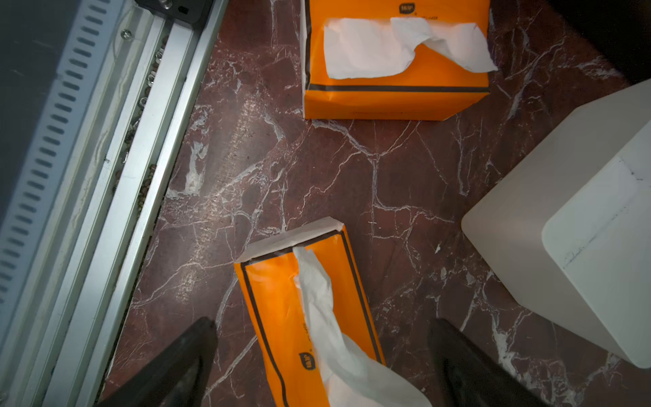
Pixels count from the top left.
Of the orange pack located at (268, 265) and the tissue box located at (435, 89), which do my fingertips lie closer to?
the orange pack

Which way should you move, and how far in each direction, so you point directly at the white tissue located at (369, 48) in cm?
right by 3.6 centimeters, up by 10.6 centimeters

What's the remaining forward stroke to the white tissue located at (369, 48) in cm?
roughly 14.0 centimeters

